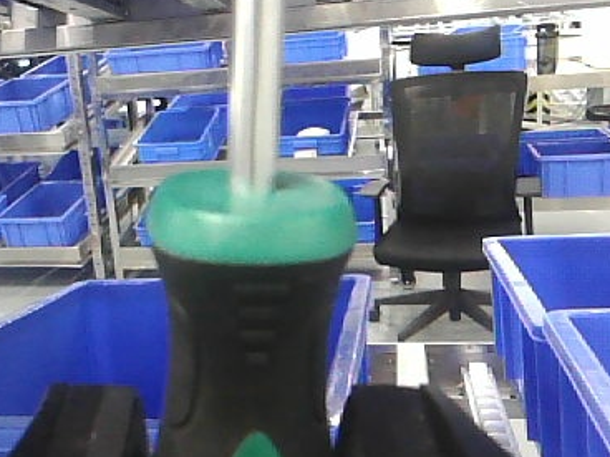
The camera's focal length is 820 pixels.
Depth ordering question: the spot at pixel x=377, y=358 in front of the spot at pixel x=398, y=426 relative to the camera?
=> No.
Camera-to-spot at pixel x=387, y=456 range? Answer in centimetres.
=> 9.7 cm.
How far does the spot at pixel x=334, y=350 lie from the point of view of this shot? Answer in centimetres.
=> 66.8 cm.
